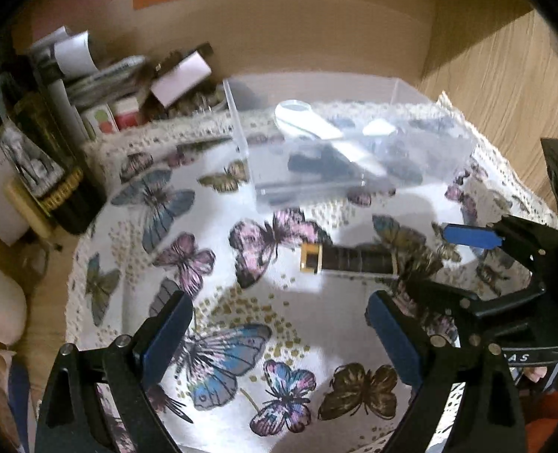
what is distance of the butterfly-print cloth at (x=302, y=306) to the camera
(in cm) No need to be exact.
15 centimetres
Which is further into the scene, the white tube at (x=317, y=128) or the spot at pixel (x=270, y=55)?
The spot at pixel (x=270, y=55)
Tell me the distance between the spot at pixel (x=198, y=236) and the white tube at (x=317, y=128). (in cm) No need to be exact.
17 centimetres
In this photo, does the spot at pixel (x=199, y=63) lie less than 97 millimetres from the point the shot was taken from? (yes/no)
No
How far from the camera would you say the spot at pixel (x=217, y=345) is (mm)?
129 millimetres
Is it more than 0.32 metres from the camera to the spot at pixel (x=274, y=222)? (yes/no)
No
